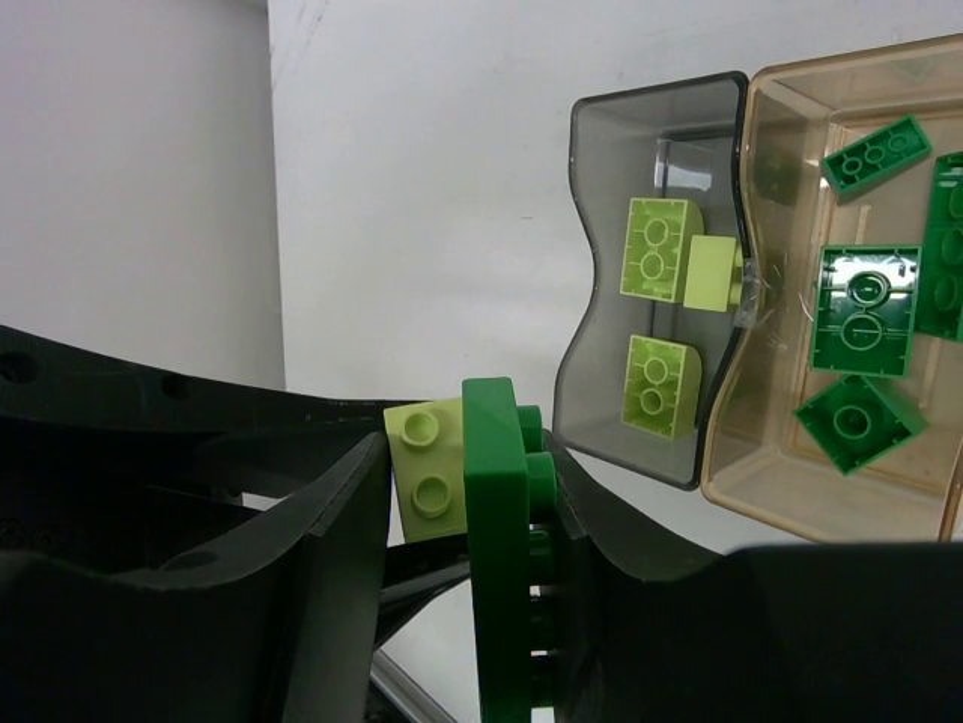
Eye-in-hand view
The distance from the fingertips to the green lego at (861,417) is 7 inches.
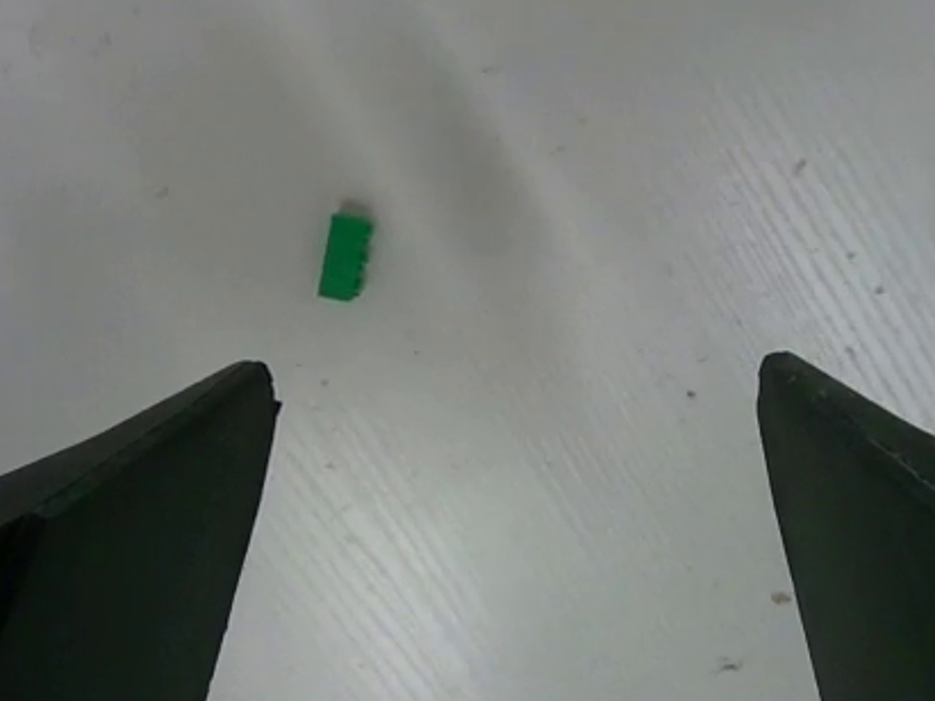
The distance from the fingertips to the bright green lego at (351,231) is 5 inches.
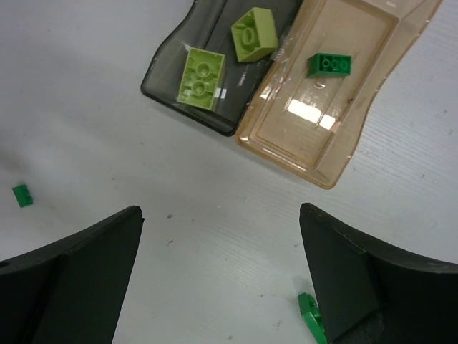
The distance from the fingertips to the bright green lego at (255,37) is 6 inches.
